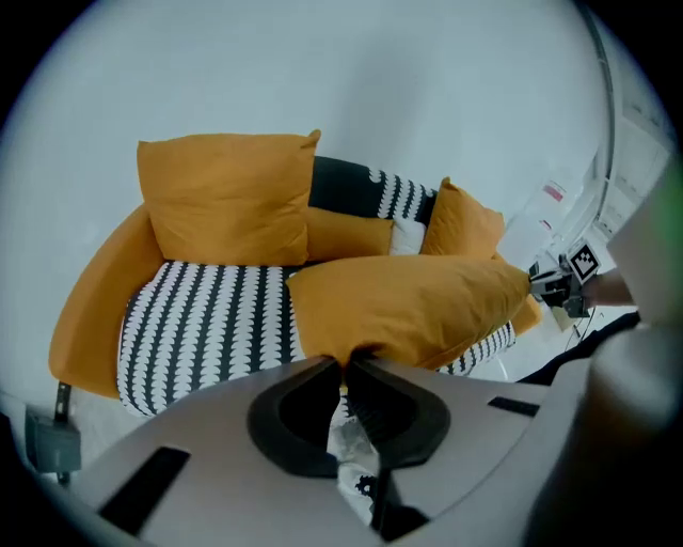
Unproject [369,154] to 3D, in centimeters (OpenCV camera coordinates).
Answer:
(11.0, -43.6, 50.1)

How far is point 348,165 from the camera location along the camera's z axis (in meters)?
0.490

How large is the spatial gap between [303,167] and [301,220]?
13.7 cm

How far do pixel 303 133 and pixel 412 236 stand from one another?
0.547m

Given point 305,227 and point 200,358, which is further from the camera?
point 305,227

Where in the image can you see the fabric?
[345, 359]

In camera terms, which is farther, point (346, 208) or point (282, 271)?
point (346, 208)

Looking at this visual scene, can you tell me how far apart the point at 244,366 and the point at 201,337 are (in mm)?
127

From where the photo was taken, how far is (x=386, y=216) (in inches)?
23.68

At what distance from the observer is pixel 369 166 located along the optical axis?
533 mm

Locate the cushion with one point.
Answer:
(411, 303)

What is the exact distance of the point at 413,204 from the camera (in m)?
0.603

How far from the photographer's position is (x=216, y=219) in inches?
13.02

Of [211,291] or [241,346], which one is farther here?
[211,291]

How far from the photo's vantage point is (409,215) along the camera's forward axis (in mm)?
624

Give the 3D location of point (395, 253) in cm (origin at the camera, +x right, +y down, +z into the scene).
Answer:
(22.5, -8.3, 62.5)

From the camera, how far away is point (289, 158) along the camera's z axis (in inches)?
11.77

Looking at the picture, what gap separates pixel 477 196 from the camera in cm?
69.0

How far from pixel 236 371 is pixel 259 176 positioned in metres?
0.411
